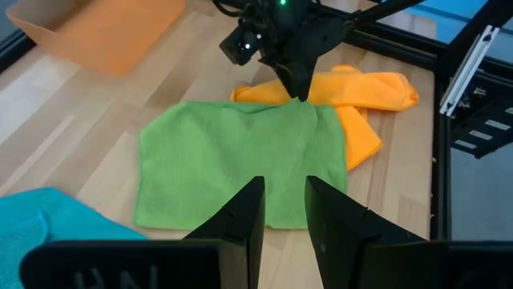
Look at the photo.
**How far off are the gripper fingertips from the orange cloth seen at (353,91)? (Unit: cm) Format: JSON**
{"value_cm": 36.0}

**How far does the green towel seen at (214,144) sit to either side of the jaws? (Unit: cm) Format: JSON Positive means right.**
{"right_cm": -7.8}

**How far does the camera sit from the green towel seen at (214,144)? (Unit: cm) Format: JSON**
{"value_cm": 39.2}

